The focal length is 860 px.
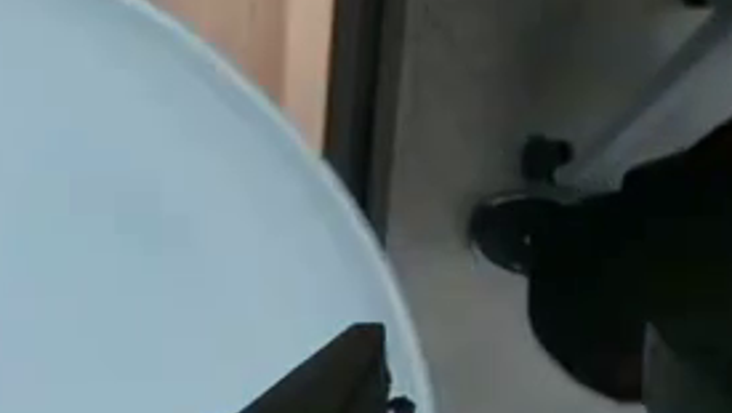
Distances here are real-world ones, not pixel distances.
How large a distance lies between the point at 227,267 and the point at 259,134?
0.117 feet

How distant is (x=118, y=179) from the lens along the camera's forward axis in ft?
0.68

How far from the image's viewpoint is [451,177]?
107.9 cm

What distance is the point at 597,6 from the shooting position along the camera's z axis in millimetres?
1118

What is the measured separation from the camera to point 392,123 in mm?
235

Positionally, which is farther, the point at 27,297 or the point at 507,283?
the point at 507,283

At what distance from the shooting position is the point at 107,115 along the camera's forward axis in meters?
0.20

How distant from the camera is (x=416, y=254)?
1.08 metres

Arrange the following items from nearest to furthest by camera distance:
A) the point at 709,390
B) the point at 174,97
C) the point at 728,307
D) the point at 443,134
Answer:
1. the point at 709,390
2. the point at 174,97
3. the point at 728,307
4. the point at 443,134

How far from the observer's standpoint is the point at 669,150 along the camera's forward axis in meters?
1.12

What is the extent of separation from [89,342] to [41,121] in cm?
5.4

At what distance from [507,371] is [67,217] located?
1.01m

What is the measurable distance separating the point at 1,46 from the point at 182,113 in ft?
0.13

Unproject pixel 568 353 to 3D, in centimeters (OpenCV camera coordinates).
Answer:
(14.5, 10.4, 60.4)

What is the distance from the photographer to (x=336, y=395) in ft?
0.27

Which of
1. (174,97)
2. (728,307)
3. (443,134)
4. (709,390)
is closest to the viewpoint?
(709,390)

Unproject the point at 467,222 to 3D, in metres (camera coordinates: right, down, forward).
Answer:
(0.131, 0.021, 1.098)

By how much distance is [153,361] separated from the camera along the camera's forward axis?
0.22m

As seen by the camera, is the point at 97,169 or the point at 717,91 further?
the point at 717,91

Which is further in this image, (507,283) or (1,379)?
(507,283)

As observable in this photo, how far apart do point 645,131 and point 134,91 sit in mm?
959

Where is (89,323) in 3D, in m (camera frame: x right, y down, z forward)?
(-0.066, 0.028, 0.212)
